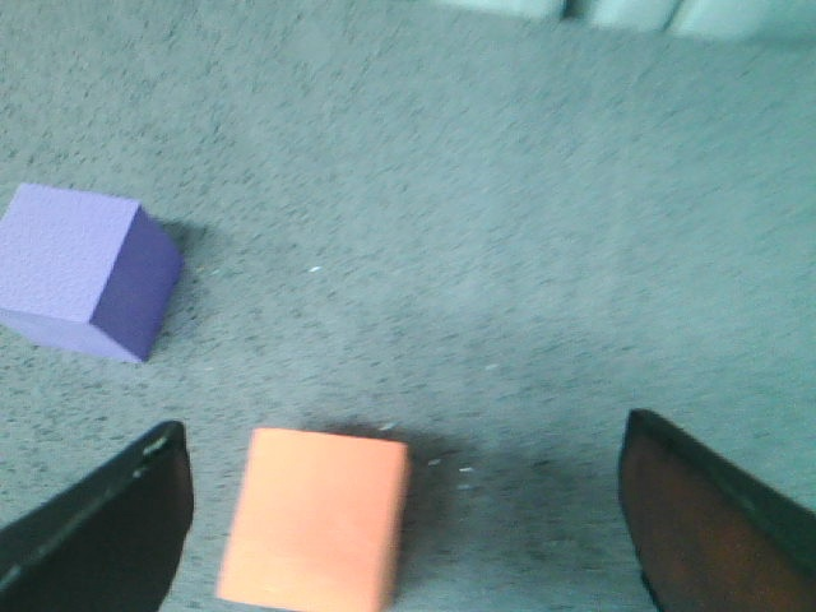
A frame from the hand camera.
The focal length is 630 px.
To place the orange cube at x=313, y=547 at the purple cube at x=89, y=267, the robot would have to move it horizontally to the left in the image.
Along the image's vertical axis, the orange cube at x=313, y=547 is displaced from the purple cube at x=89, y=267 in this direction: down.
